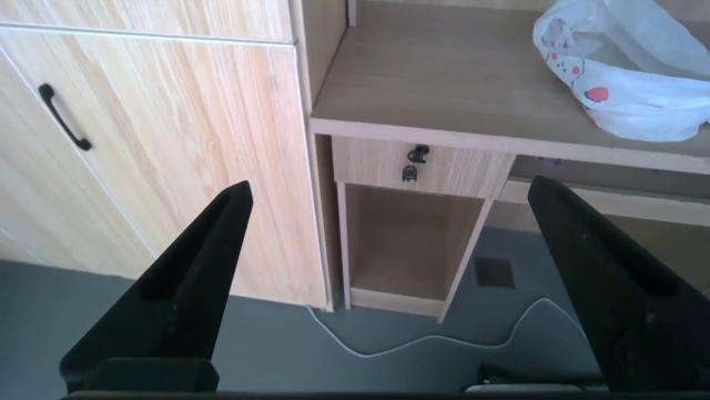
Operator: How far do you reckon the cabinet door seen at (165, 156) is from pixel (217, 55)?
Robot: The distance separating the cabinet door seen at (165, 156) and pixel (217, 55) is roughly 0.268 m.
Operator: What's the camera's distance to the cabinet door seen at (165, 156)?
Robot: Judging by eye, the cabinet door seen at (165, 156) is 0.680 m from the camera.
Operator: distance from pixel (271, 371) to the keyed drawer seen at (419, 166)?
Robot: From pixel (271, 371) to the keyed drawer seen at (419, 166) it is 0.759 m.
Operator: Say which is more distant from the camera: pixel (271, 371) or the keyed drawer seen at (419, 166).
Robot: Given pixel (271, 371) and the keyed drawer seen at (419, 166), the farther one from the lens is pixel (271, 371).
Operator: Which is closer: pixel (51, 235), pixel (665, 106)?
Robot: In this photo, of pixel (51, 235) and pixel (665, 106), the one closer to the camera is pixel (665, 106).
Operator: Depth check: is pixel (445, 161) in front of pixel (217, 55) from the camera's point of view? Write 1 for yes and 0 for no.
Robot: 0
